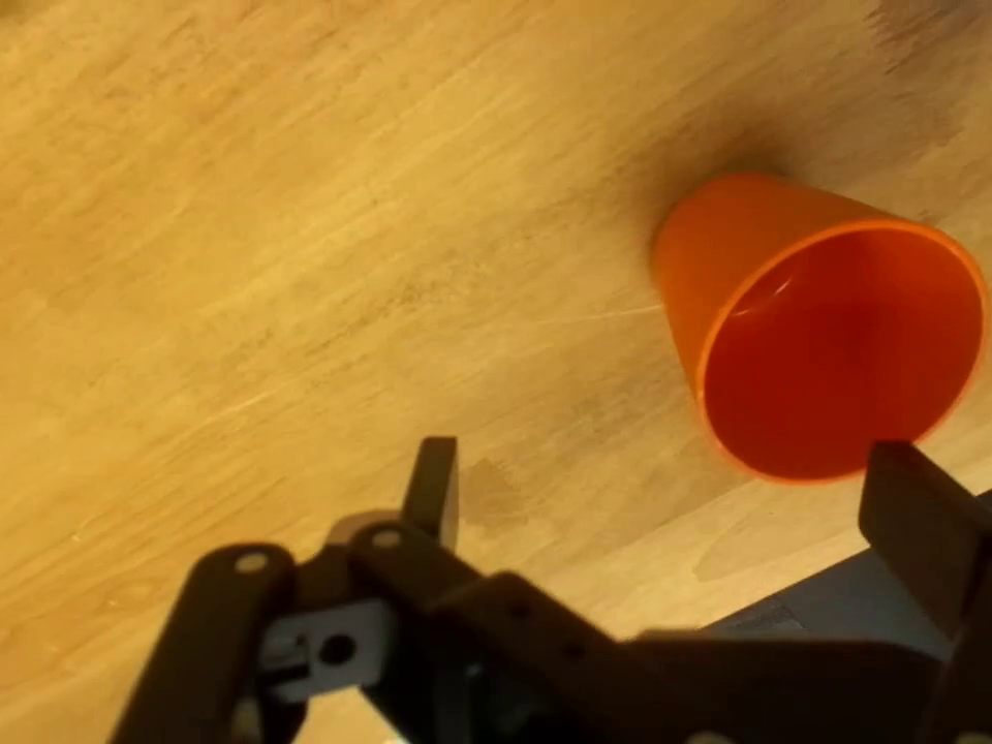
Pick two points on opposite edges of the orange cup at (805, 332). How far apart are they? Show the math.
Physical size ≈ 7.4 cm
Endpoints: (759, 474), (850, 199)
Size in pixels = √((850 - 759)² + (474 - 199)²) = 290 px
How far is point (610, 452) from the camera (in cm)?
30.2
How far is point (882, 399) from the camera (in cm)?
21.6
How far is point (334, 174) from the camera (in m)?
0.24
